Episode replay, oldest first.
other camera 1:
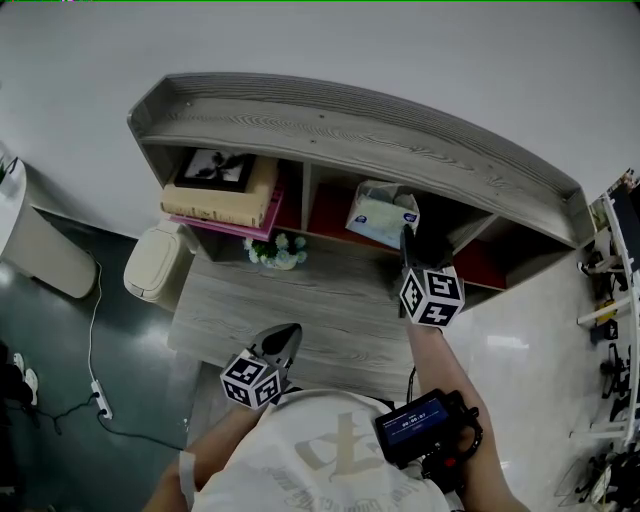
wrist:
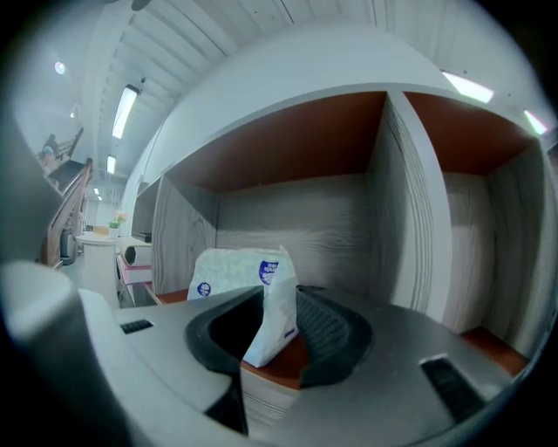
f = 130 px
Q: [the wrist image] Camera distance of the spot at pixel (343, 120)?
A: 0.090 metres
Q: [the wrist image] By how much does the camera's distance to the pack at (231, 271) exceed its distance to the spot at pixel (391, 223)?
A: 0.031 metres
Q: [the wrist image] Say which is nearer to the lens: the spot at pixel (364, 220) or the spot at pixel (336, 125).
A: the spot at pixel (336, 125)
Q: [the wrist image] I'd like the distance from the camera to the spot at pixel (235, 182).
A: 0.234 metres
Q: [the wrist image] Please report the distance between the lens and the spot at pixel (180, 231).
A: 0.204 metres
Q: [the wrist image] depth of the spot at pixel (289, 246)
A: 0.207 metres
